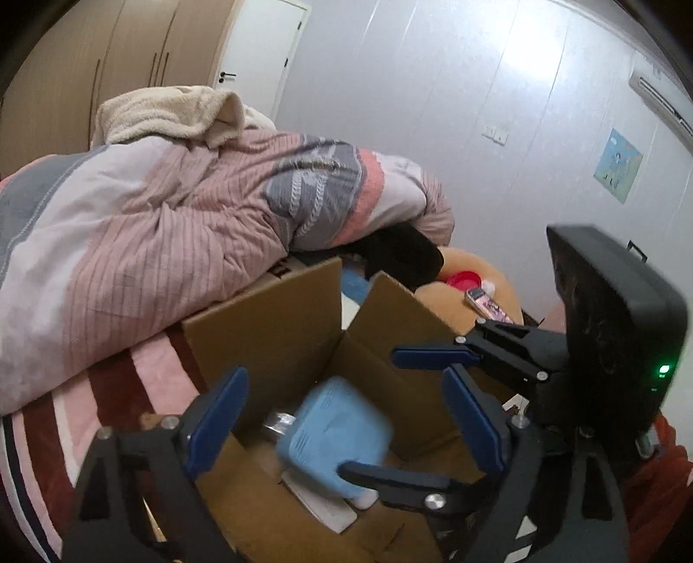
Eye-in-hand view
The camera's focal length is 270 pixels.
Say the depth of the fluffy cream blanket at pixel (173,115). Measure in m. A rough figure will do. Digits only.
0.41
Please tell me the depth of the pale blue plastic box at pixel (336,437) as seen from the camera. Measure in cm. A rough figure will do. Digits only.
20
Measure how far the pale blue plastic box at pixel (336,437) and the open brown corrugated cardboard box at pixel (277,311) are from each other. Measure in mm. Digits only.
119
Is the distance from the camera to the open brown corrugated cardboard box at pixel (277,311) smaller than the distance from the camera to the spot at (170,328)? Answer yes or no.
Yes
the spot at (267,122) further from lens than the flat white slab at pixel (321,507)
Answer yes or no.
Yes
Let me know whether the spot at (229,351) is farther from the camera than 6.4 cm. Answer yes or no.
Yes
